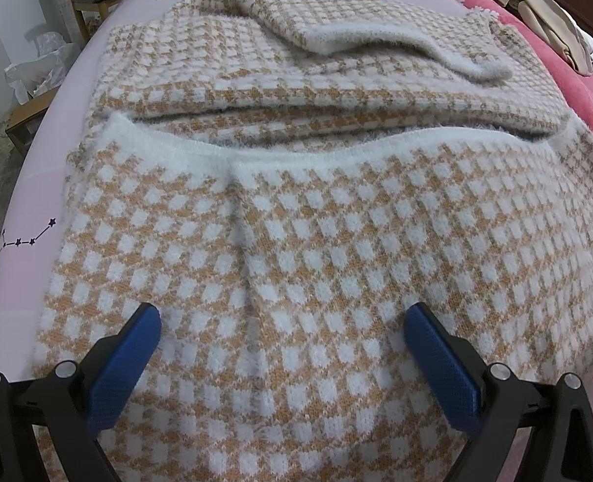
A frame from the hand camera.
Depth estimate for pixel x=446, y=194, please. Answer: 11.4 centimeters
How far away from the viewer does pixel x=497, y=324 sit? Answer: 9.1 centimeters
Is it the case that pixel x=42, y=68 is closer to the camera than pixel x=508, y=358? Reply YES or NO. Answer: NO
